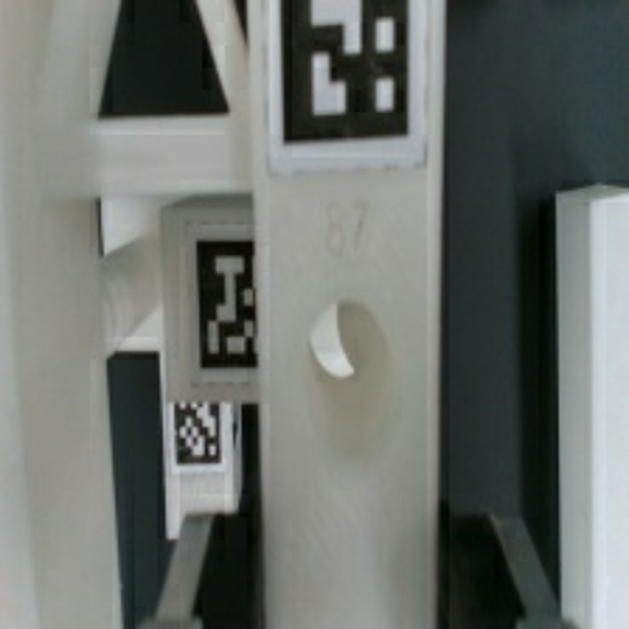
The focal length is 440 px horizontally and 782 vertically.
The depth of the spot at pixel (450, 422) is 226 mm.
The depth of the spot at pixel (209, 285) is 123 mm.
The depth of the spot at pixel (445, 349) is 222 mm.
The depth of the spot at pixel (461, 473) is 229 mm.
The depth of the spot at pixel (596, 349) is 191 mm.
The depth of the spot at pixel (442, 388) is 224 mm.
